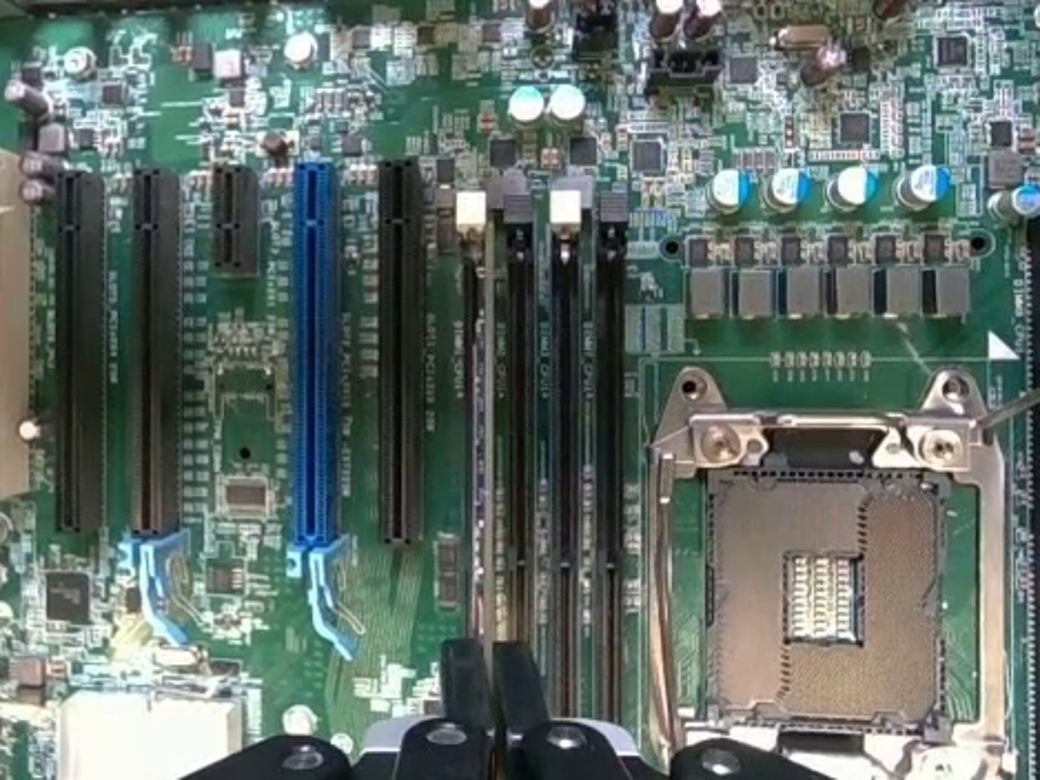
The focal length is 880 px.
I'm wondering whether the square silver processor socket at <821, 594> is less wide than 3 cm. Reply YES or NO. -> NO
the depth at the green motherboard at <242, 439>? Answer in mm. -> Roughly 218 mm.
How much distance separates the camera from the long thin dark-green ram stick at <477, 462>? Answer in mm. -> That's 205 mm.
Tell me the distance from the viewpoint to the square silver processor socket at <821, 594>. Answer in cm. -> Looks like 19.6 cm.
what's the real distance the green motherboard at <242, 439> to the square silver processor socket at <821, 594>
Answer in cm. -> Just about 14.1 cm.
